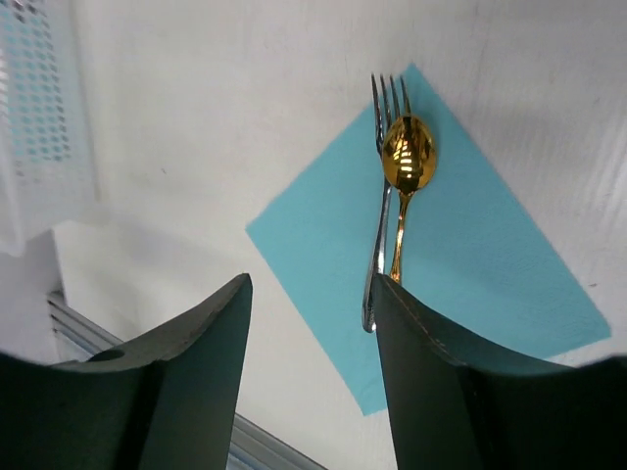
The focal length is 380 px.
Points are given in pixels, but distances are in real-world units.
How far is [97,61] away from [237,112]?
216 millimetres

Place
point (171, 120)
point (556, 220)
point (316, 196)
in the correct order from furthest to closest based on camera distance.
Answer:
point (171, 120)
point (316, 196)
point (556, 220)

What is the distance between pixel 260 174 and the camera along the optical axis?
33.2cm

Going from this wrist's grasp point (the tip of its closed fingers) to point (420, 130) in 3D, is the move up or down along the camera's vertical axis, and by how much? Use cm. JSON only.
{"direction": "up", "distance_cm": 8.4}

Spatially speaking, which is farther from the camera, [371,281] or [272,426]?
[272,426]

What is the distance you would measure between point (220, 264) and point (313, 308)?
115 millimetres

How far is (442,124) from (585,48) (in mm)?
78

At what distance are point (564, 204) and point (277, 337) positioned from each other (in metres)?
0.26

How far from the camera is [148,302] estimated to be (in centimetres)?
48.8

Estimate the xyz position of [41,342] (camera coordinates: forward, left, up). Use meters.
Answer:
(0.691, 0.499, -0.186)

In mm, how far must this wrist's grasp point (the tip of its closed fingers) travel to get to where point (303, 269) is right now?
183

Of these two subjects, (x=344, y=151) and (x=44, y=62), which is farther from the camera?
(x=44, y=62)

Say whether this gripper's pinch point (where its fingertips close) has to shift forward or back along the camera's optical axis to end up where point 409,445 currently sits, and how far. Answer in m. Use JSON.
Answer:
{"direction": "back", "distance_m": 0.053}

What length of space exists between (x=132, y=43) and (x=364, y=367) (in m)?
0.38

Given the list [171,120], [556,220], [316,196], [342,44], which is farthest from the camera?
[171,120]

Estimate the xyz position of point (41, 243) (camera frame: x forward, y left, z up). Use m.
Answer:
(0.649, 0.468, -0.005)

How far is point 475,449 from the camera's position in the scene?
0.06 m

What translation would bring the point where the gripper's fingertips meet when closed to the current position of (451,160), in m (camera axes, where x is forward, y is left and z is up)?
(0.092, -0.088, 0.068)

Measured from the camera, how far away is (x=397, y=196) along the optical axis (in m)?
0.27

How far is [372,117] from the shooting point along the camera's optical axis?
0.26m

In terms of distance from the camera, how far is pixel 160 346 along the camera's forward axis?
0.265ft

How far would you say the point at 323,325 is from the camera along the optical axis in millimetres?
335

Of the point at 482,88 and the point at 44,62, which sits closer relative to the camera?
the point at 482,88

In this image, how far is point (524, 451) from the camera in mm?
49

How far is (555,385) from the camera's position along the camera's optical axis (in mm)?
42

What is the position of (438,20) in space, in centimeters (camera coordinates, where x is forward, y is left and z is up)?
(22.5, -7.3, 13.1)

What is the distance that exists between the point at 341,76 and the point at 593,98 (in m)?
0.15
